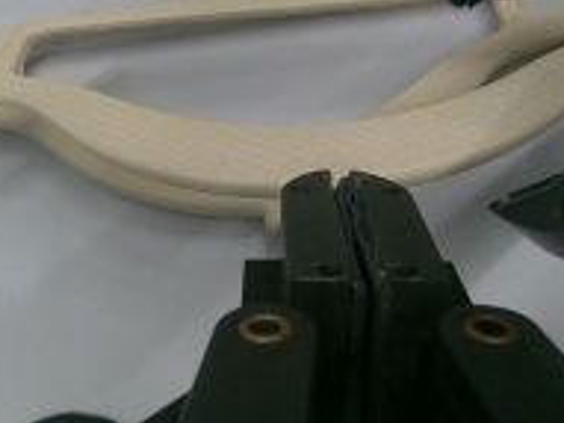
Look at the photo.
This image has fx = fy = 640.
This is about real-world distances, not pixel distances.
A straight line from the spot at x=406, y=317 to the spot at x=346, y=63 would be 5 in long.
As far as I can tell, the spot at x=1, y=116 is 7 in from the camera.
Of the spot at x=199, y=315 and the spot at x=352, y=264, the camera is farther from the spot at x=199, y=315.
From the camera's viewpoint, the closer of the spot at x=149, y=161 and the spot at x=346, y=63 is the spot at x=149, y=161.
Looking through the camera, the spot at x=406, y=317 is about 3 in away.
